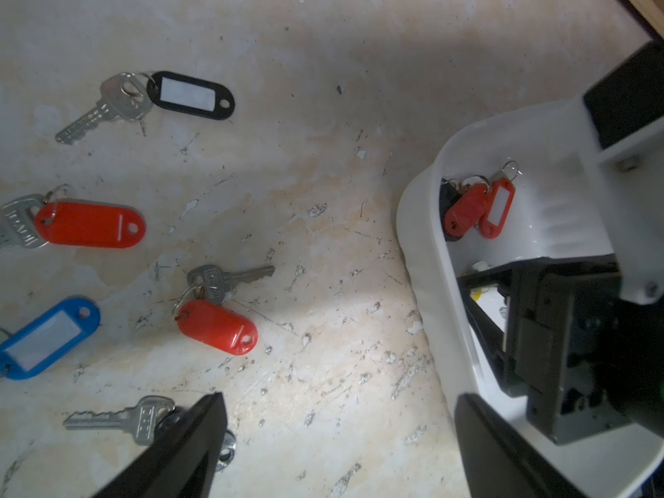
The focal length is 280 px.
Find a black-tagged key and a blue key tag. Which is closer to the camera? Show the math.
Black-tagged key: at (180, 93), depth ≈ 17.2 cm
Blue key tag: at (41, 343), depth ≈ 14.7 cm
Depths: 14.7 < 17.2
Closer: blue key tag
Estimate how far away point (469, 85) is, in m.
0.240
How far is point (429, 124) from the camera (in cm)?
22.6
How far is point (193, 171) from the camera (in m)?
0.174
